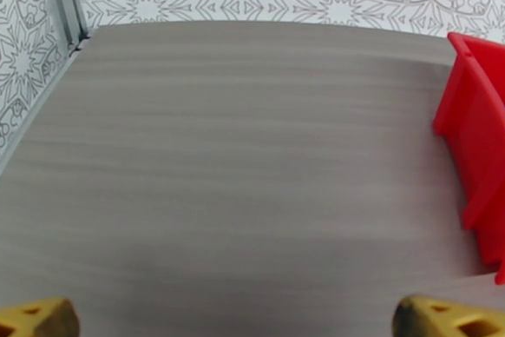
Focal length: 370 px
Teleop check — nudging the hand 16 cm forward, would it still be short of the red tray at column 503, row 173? no
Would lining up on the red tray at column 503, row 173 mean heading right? yes
